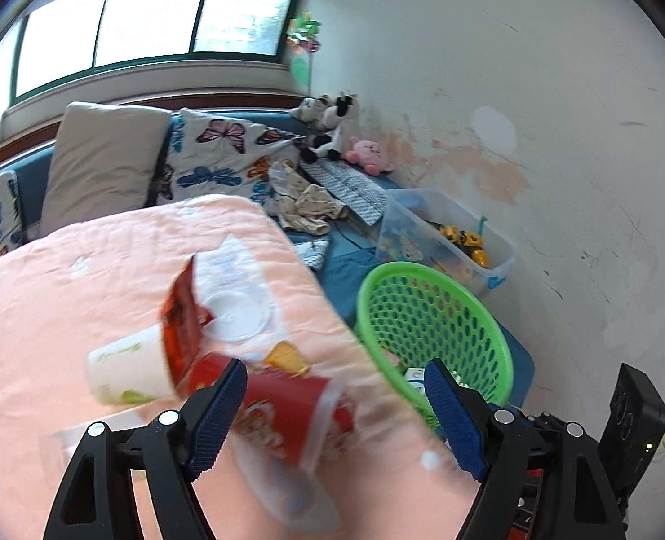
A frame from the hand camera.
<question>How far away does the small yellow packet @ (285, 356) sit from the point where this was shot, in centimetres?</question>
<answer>25.9 centimetres.</answer>
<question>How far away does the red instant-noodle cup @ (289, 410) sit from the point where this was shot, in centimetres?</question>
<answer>16.4 centimetres.</answer>
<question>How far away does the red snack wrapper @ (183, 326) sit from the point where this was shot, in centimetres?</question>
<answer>19.9 centimetres.</answer>
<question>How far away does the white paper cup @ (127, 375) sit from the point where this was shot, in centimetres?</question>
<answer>16.4 centimetres.</answer>
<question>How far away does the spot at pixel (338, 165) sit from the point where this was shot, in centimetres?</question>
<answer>117.1 centimetres.</answer>
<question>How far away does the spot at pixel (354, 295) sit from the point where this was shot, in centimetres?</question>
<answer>81.2 centimetres.</answer>
